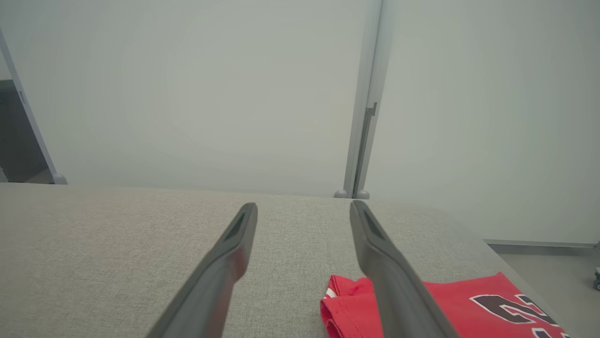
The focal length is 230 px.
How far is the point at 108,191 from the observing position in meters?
0.41

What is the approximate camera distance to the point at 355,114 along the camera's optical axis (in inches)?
24.96

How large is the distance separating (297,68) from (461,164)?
0.55 m

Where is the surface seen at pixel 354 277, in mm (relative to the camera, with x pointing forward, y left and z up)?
(250, -59, -96)

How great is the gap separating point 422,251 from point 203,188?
655 mm

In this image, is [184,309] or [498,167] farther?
[498,167]

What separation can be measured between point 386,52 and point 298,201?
448mm

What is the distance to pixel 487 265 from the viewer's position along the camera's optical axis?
288 mm

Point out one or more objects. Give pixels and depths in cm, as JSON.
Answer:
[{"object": "grey metal post", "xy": [362, 103], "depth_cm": 62.2}, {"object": "pale wall", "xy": [187, 94], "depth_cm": 62.5}]

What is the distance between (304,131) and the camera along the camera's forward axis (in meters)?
0.66

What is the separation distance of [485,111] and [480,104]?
1.02 inches

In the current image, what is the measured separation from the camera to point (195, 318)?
58 mm

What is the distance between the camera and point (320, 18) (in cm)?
54.0

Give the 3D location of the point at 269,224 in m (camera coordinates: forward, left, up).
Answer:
(0.329, 0.042, -0.051)

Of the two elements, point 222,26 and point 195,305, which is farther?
point 222,26

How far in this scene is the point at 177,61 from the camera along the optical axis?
59.1 centimetres

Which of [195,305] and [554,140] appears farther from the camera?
[554,140]

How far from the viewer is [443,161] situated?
2.228 feet
